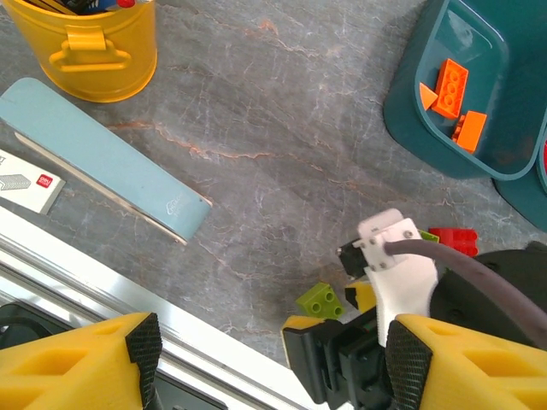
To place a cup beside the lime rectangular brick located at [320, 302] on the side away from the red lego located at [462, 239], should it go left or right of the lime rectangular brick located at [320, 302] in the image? left
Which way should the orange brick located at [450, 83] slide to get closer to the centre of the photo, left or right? left
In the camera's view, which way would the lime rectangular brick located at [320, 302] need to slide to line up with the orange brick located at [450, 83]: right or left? right
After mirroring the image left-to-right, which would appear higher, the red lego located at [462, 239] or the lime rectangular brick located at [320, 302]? the red lego
